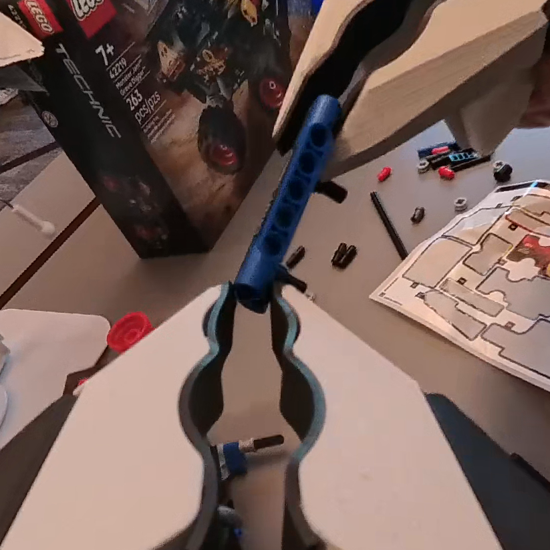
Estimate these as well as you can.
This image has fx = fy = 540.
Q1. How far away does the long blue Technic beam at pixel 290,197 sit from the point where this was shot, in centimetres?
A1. Close to 14.4 cm.

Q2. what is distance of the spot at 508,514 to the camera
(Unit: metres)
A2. That's 0.071 m.

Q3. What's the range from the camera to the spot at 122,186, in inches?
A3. Its depth is about 15.1 in.

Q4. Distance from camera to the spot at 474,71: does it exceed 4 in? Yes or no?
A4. yes

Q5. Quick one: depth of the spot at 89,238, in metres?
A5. Its depth is about 0.498 m.

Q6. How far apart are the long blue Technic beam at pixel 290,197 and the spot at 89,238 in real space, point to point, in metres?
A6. The distance is about 0.396 m.

